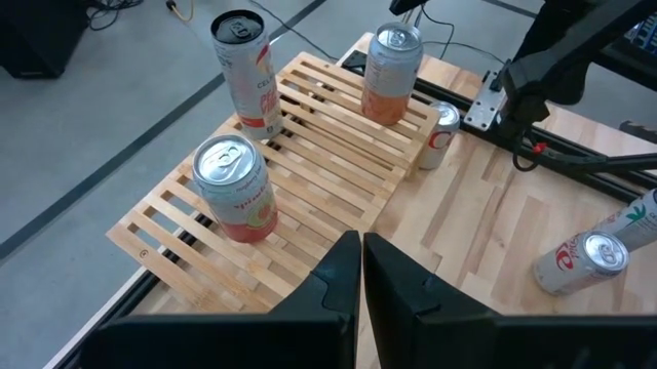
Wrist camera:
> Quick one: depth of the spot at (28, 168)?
The camera is 162.5 centimetres from the spot at (28, 168).
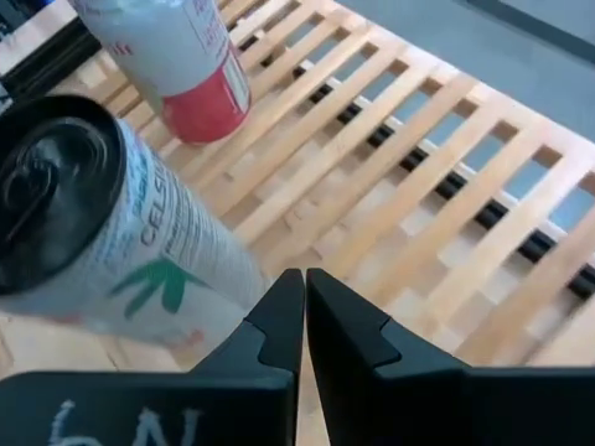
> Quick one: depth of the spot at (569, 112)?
The camera is 133.9 centimetres from the spot at (569, 112).
